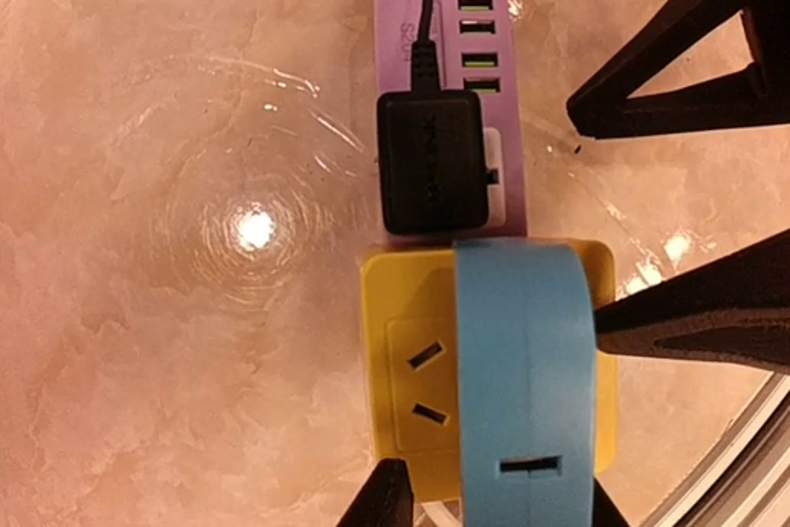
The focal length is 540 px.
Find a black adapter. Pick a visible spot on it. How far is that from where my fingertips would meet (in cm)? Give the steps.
Where the fingertips would meet: pixel (479, 478), depth ≈ 9.4 cm
Black adapter: pixel (429, 132), depth ≈ 13.0 cm
Ahead = object depth - fingertip depth = 13.0 - 9.4 = 3.6 cm
Right of the fingertips ≈ -1.2 cm
Down from the fingertips ≈ -7.0 cm
Total distance = sqrt(ahead^2 + right^2 + down^2) = sqrt(3.6^2 + (-1.2)^2 + (-7.0)^2) = 8.0 cm
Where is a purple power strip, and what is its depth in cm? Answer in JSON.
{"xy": [473, 25], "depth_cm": 17.4}
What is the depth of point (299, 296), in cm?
19.7
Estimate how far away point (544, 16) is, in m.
0.222
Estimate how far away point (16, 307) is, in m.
0.173
